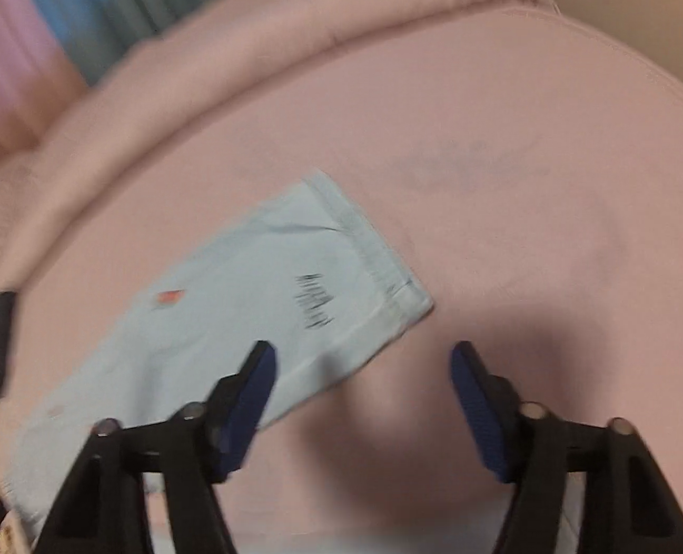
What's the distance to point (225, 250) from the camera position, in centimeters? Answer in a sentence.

Point (225, 250) lies at roughly 22.5 cm from the camera.

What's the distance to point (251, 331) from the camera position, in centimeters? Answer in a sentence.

Point (251, 331) lies at roughly 18.4 cm from the camera.

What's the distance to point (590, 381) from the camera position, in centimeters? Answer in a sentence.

Point (590, 381) lies at roughly 10.9 cm from the camera.

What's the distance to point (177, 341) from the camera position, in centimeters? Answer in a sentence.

Point (177, 341) lies at roughly 20.2 cm from the camera.

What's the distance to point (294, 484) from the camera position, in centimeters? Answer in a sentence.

Point (294, 484) lies at roughly 13.5 cm from the camera.

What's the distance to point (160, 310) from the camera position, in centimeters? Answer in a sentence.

Point (160, 310) lies at roughly 22.3 cm from the camera.

